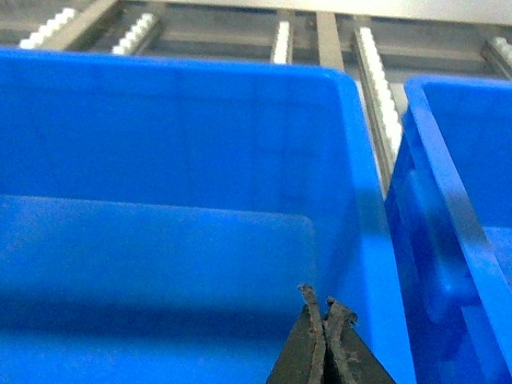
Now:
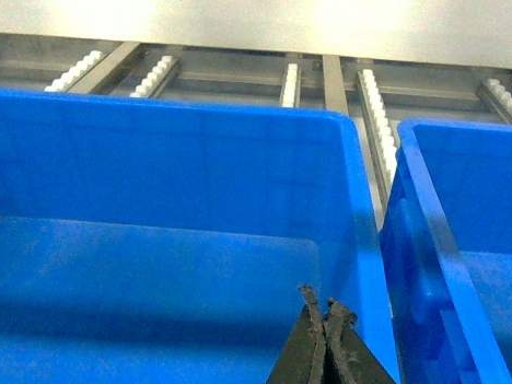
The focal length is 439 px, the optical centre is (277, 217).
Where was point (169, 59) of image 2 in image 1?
[149, 17]
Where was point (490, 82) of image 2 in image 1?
[496, 41]
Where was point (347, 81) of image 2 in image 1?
[343, 40]
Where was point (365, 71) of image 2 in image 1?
[363, 29]
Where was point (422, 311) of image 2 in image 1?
[439, 306]
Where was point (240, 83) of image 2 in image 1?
[227, 44]
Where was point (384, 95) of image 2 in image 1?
[383, 56]
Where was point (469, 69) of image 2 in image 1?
[474, 27]
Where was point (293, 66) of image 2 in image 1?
[285, 24]
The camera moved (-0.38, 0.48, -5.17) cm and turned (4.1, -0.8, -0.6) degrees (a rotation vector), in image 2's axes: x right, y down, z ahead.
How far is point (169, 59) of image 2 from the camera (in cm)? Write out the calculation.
Same point in image 1: (149, 17)
Lens distortion: small
With the camera's turn undone = (149, 17) rotated by (-4.1, 0.8, 0.6) degrees = (161, 53)
Shift in x = 161 − 169 = -8 px, too small to triangulate
Depth ≈ 99.5 cm
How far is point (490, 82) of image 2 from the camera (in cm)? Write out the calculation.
Same point in image 1: (496, 41)
Lens distortion: small
With the camera's turn undone = (496, 41) rotated by (-4.1, 0.8, 0.6) degrees = (500, 78)
Shift in x = 500 − 490 = 10 px
Pixels from centre = 500 − 277 = 223 px
Depth = (focal length × move right − pixels from centre × move ahead) ÷ shift = (439 × (-0.38) − 223 × (-5.17)) ÷ 10 = (-166.82 − (-1152.91)) ÷ 10 = 986.09 ÷ 10 = 98.6 cm
